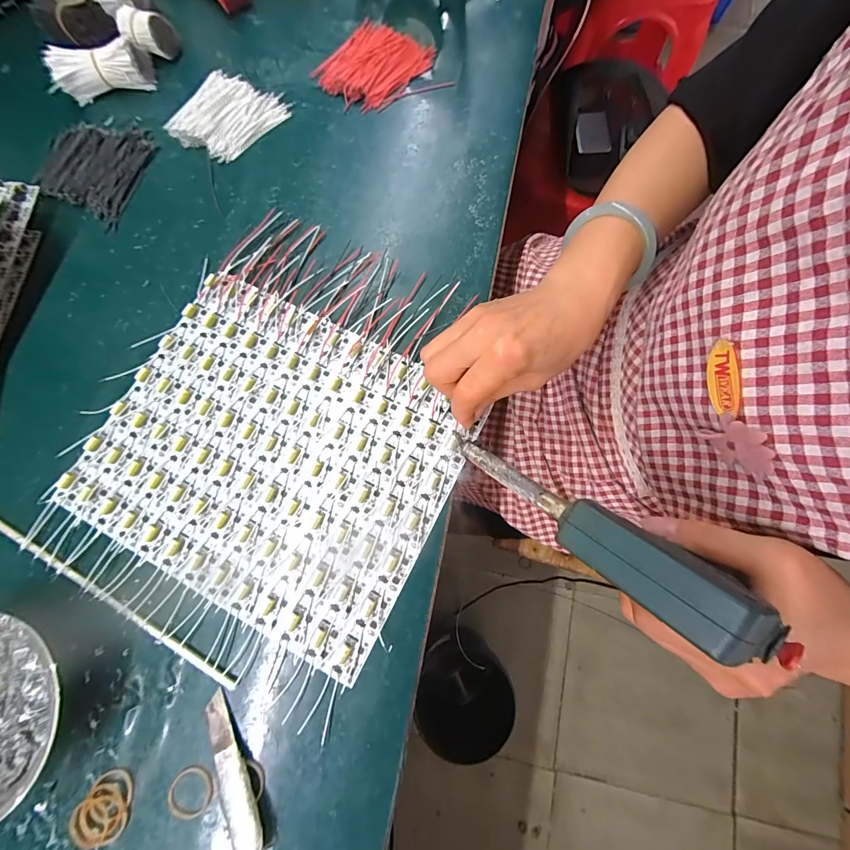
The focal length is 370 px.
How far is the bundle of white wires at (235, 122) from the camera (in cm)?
38.2
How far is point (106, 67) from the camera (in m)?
0.367
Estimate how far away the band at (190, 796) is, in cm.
24.9
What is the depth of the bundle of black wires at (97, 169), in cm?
37.6
